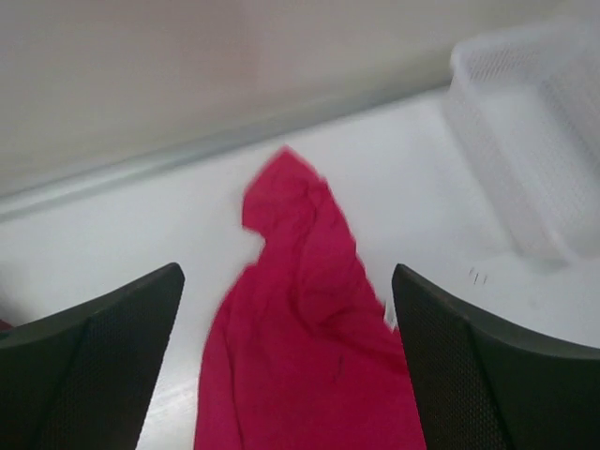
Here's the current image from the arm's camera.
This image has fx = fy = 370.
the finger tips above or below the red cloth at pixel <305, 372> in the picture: above
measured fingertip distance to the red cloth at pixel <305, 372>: 32.1cm
